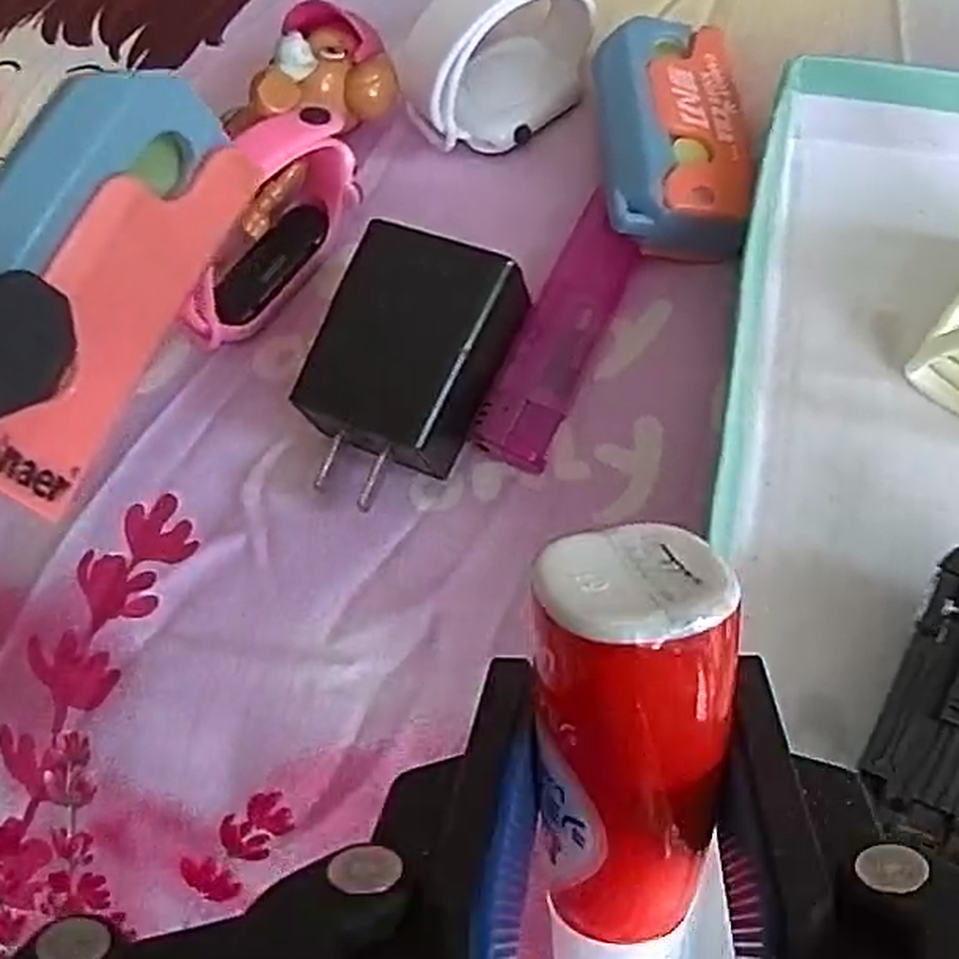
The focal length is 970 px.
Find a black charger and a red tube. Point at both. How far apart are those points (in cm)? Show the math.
Black charger: at (417, 348), depth ≈ 21.8 cm
Red tube: at (637, 725), depth ≈ 9.5 cm
Gap in the image plane ≈ 6.8 cm
Depth gap = 21.8 − 9.5 = 12.3 cm
Distance = √(gap in the image plane² + depth gap²) = √(6.8² + 12.3²) = 14.1 cm
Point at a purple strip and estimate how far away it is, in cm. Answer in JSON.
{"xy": [558, 348], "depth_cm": 23.6}
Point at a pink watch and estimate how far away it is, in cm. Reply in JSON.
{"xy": [268, 246], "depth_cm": 25.2}
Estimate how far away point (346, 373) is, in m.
0.218
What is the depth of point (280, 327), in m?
0.251
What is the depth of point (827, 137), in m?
0.253
